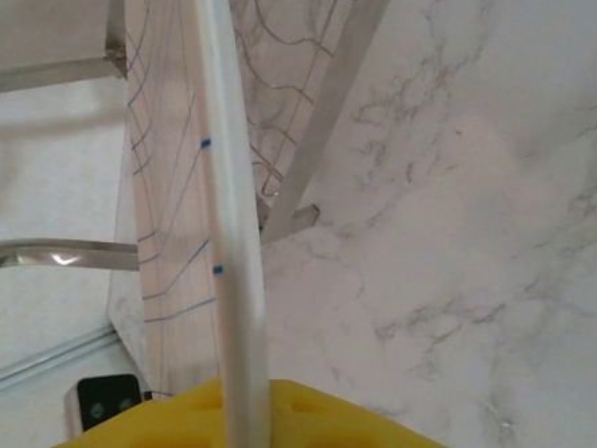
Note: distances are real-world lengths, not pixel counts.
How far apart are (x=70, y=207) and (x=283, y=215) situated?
452 millimetres

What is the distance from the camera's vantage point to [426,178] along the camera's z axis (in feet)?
1.209

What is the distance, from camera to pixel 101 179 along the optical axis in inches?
29.03

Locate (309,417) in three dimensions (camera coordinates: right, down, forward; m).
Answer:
(0.001, 0.027, 0.076)

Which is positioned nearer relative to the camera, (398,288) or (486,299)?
(486,299)

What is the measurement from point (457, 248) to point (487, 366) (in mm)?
85

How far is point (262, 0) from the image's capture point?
433 mm

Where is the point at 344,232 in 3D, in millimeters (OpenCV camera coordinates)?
(37, 6, 443)

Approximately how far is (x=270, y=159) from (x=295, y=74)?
0.087 m

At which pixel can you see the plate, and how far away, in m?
(226, 143), 0.058 m

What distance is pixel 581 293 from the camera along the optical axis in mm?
316

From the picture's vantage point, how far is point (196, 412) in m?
0.076

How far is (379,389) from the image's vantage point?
46.8 cm

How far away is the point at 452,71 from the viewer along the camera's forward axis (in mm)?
331

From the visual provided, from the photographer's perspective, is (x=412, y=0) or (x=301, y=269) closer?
(x=412, y=0)

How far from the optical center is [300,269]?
0.503 metres

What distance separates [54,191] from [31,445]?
0.470 meters

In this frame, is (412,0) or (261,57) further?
(261,57)
